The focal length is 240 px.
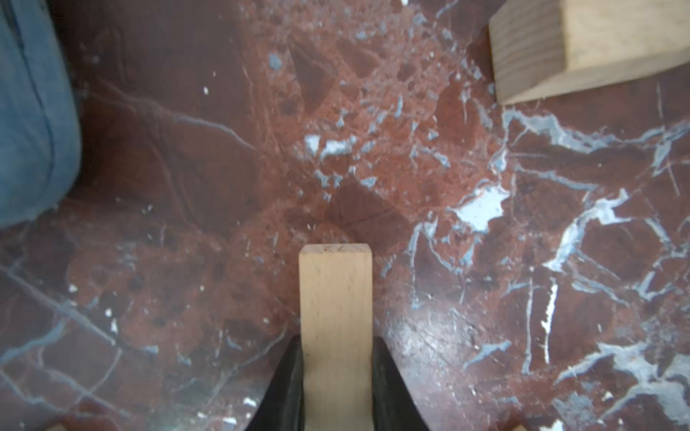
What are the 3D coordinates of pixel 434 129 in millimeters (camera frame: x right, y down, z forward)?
(35, -31, 94)

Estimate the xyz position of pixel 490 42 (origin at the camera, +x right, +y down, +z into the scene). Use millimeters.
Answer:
(55, -61, 91)

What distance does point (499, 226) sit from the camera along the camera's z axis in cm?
9.8

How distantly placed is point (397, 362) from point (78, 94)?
0.509ft

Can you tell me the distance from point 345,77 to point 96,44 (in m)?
0.089

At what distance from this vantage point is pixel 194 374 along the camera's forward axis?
99 mm

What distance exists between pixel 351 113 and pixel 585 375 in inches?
5.72

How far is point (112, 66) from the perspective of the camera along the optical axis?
0.286 feet

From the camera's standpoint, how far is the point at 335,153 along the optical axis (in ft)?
0.305

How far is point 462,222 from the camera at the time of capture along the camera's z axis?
9.7 cm

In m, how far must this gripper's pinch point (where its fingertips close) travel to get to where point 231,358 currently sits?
0.045

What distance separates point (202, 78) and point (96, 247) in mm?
73

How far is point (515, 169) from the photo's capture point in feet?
0.316

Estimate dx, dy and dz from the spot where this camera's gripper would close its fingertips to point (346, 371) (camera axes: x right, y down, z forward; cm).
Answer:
(0.2, 0.0, -1.0)

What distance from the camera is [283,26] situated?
0.088 metres

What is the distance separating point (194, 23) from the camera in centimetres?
8.7

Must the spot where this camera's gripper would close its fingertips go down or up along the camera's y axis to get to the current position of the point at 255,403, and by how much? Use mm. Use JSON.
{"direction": "down", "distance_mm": 23}

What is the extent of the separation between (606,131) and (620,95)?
0.014 m

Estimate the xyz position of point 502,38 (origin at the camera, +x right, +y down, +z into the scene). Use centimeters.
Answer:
(5.5, -5.8, 8.4)

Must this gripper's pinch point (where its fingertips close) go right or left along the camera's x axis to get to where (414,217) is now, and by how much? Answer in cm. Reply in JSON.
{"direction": "right", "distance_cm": 2.9}

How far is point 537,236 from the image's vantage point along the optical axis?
99 mm

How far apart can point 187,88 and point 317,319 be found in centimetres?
9.1
